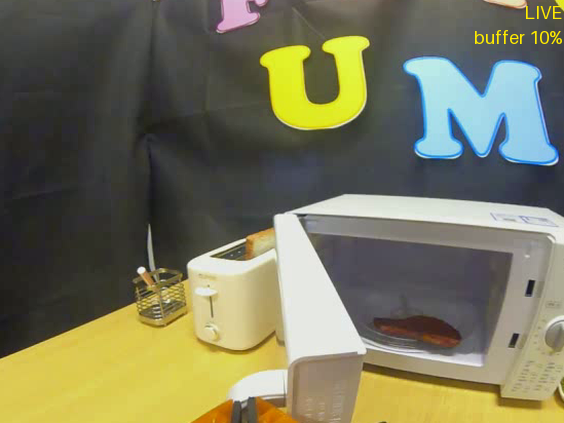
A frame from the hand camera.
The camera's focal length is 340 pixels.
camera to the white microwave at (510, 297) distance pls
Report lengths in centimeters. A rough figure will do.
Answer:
29
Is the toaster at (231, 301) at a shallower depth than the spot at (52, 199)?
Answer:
yes
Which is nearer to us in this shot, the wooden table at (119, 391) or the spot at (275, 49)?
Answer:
wooden table at (119, 391)
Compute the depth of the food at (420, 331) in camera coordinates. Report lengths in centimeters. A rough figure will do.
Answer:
42
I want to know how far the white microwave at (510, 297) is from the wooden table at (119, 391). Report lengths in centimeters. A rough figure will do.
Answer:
52
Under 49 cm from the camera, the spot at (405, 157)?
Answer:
no
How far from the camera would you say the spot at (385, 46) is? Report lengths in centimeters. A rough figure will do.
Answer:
76
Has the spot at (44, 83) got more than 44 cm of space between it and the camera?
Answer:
yes
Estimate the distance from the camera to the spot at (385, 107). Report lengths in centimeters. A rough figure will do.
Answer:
78
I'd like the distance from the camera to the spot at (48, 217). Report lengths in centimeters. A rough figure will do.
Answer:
83
